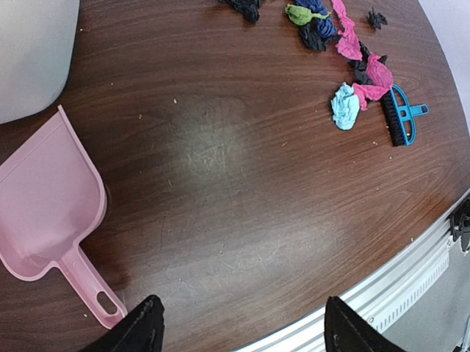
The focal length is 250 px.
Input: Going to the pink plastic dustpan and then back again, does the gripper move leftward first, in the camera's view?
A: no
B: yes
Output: B
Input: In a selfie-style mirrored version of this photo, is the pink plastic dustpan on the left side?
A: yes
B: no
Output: B
